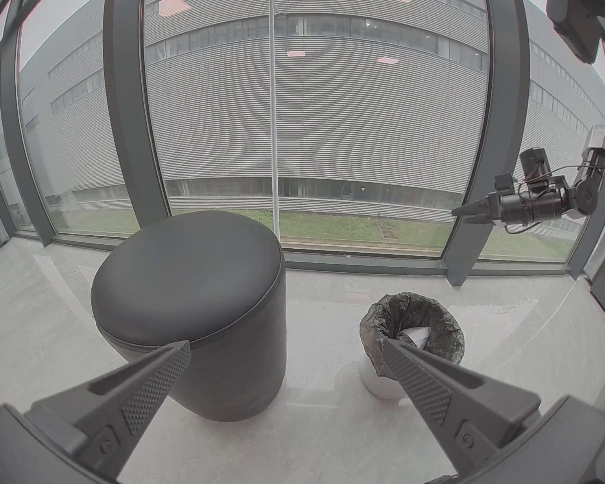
* **straight-line distance the surface at (281, 303) to the surface at (130, 154):** 83.0 cm
* **front-most of the surface at (407, 107), the surface at (281, 303):** the surface at (281, 303)
* **the surface at (281, 197) to the surface at (269, 199) straight line:** 5.0 cm
* **depth order the surface at (130, 154) vs the surface at (212, 423) - farther:** the surface at (130, 154)
* **the surface at (251, 61) or the surface at (281, 197) nearer camera:** the surface at (251, 61)
* **the surface at (269, 199) camera range:** 84.5 cm
